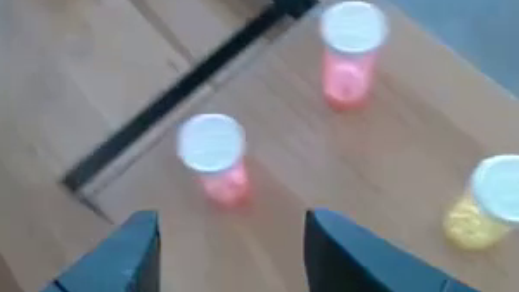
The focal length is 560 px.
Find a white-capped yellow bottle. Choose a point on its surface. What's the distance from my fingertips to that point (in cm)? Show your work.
Where the fingertips would meet: pixel (242, 230), depth: about 10.9 cm
White-capped yellow bottle: pixel (509, 197), depth: about 20.4 cm
Forward = object depth - fingertip depth = 20.4 - 10.9 = 9.5 cm
Right of the fingertips: about 10.7 cm
Down from the fingertips: about 0.4 cm
Distance = sqrt(forward^2 + right^2 + down^2) = sqrt(9.5^2 + 10.7^2 + 0.4^2) = 14.3 cm
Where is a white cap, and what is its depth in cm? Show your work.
Position in the image: (213, 135)
Opposite edges: (179, 143), (244, 143)
Size in pixels = 244 - 179 = 65 px
Physical size: about 2.8 cm
Depth = focal length * physical size / size in pixels = 560 * 2.8 / 65 = 24.1 cm
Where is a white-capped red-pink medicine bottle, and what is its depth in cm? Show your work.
Position in the image: (352, 23)
Opposite edges: (324, 55), (376, 55)
Size in pixels = 376 - 324 = 52 px
Physical size: about 2.3 cm
Depth = focal length * physical size / size in pixels = 560 * 2.3 / 52 = 24.8 cm
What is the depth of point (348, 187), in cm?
28.1
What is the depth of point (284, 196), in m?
0.285
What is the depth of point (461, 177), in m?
0.274
